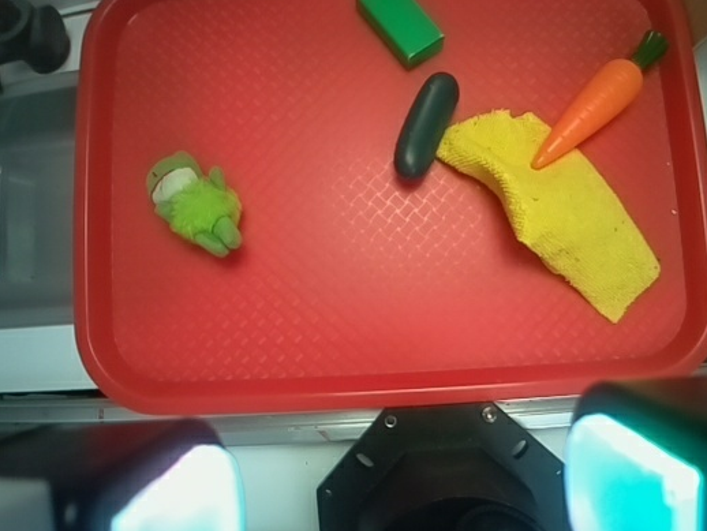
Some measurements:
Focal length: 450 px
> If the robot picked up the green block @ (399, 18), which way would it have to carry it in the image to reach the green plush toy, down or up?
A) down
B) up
A
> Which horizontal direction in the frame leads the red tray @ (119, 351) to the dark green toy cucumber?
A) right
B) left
A
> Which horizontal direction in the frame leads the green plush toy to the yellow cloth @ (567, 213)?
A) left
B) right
B
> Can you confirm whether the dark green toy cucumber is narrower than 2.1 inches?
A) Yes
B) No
A
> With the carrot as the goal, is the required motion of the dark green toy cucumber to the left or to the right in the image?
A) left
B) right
B
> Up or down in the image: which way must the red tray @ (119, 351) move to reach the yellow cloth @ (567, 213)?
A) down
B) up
B
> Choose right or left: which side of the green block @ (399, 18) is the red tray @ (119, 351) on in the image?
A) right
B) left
B
